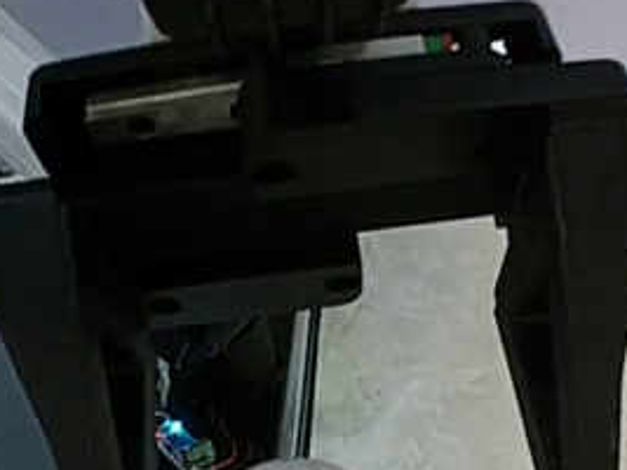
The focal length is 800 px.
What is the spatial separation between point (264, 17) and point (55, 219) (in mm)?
47

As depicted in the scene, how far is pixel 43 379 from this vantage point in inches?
4.75

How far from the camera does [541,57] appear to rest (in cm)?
13.9

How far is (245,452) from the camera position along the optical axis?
16.89 inches

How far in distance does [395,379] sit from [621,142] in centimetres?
35.6

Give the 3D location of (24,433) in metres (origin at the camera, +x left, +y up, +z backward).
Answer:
(0.180, -0.122, -0.466)

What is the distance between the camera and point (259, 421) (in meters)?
0.442

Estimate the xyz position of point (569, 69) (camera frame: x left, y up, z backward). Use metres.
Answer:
(-0.044, 0.029, -0.132)

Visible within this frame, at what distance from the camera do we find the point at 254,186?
0.447 ft

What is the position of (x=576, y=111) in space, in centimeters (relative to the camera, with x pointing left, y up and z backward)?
(-4.3, 2.0, -12.6)

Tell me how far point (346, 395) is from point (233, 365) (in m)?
0.076

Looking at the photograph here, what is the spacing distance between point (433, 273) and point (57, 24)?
0.332 metres

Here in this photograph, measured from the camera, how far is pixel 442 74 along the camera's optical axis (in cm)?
13.2

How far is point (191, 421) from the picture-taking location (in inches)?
16.70

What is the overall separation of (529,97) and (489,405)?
13.63 inches

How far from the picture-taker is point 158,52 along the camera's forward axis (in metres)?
0.140

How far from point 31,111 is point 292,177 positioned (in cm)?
4.8

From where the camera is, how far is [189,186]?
145mm
